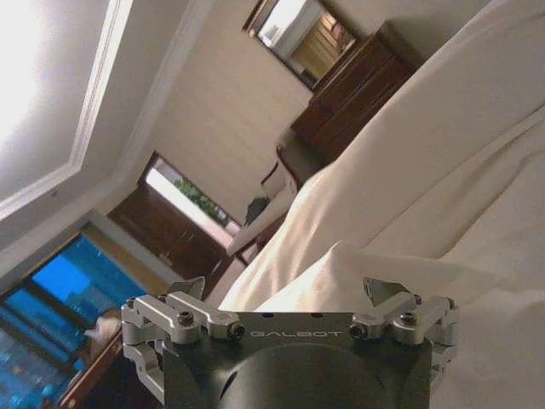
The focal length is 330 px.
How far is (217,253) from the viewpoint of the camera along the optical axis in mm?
5142

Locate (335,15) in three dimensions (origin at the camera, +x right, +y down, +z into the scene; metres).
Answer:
(0.563, -1.603, 2.771)

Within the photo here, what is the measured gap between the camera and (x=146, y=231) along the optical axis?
4.791 m

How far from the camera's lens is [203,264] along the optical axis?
5.005 m

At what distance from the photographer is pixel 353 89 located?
2.652 metres

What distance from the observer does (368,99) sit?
104.34 inches

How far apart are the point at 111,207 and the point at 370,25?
3967 millimetres

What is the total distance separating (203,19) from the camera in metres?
3.212

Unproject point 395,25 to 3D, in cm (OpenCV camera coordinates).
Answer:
(102.2, -146.5, 266.0)

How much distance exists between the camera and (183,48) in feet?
11.252

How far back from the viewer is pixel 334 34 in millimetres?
2865

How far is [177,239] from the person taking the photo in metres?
4.929

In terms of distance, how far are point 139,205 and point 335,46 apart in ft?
11.311

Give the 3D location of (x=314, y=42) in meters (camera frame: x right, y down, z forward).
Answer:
(0.410, -1.472, 2.961)
